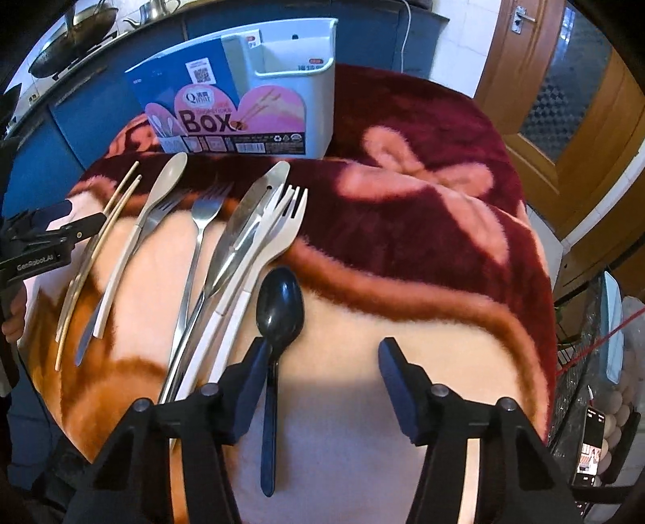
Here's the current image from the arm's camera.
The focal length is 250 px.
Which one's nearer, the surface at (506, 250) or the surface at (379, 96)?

The surface at (506, 250) is nearer.

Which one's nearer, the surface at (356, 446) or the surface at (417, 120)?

The surface at (356, 446) is nearer.

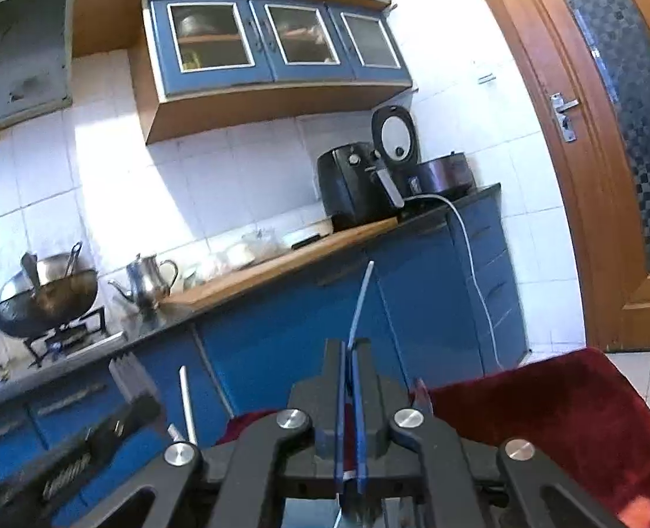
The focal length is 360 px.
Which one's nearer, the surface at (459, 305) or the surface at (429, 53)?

The surface at (459, 305) is nearer.

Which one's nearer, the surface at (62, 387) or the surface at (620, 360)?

The surface at (62, 387) is nearer.

